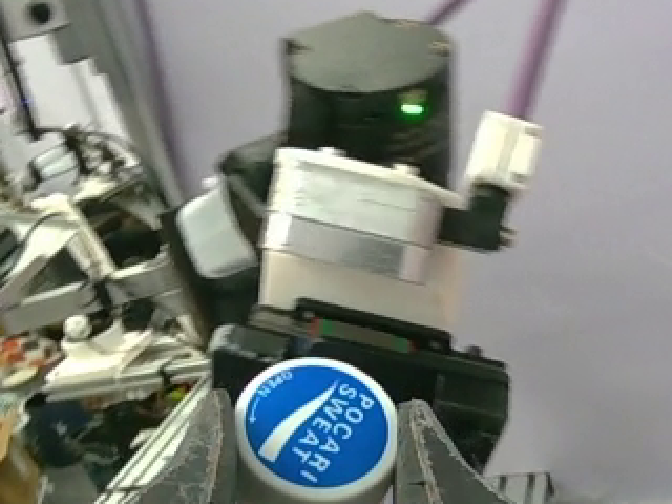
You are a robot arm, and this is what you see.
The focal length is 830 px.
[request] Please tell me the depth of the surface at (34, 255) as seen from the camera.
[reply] The depth is 71.7 cm.
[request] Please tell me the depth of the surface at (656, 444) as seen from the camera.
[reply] The depth is 78.6 cm.
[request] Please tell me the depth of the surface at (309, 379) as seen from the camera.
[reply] The depth is 14.1 cm.
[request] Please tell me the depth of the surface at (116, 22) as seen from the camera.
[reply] The depth is 77.4 cm.
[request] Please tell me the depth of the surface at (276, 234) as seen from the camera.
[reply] The depth is 20.6 cm.
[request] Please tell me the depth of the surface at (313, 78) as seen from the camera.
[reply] The depth is 27.6 cm.
